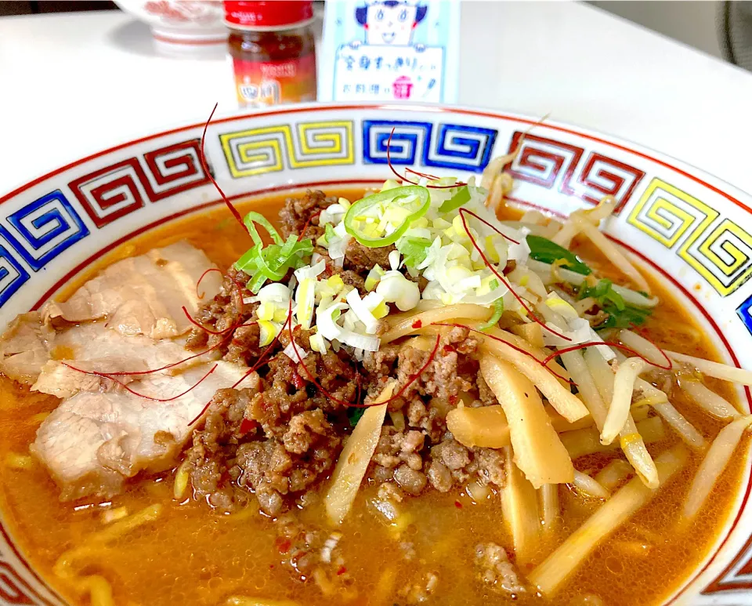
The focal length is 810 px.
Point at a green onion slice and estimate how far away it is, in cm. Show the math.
Location: (381, 213)
Endpoints: (347, 232), (429, 194)
Size in the image = √((429 - 347)² + (232 - 194)²) = 90 px
True size ≈ 2.5 cm
Depth = focal length × true size / size in the image = 810 × 2.5 / 90 = 22.5 cm
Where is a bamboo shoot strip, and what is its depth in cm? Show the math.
Location: (603, 524)
Endpoints: (536, 586), (685, 448)
Size in the image = √((685 - 536)² + (586 - 448)²) = 203 px
True size ≈ 4.9 cm
Depth = focal length × true size / size in the image = 810 × 4.9 / 203 = 19.6 cm
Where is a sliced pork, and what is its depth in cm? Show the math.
Location: (127, 429)
Endpoints: (47, 466), (255, 374)
Size in the image = √((255 - 47)² + (466 - 374)²) = 227 px
True size ≈ 5.9 cm
Depth = focal length × true size / size in the image = 810 × 5.9 / 227 = 21.1 cm
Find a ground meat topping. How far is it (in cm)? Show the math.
Location: (318, 395)
Endpoints: (189, 343), (494, 402)
Size in the image = √((494 - 189)² + (402 - 343)²) = 311 px
True size ≈ 8.1 cm
Depth = focal length × true size / size in the image = 810 × 8.1 / 311 = 21.1 cm
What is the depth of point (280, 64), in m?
0.299
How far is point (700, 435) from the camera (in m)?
0.218
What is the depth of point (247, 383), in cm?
22.2
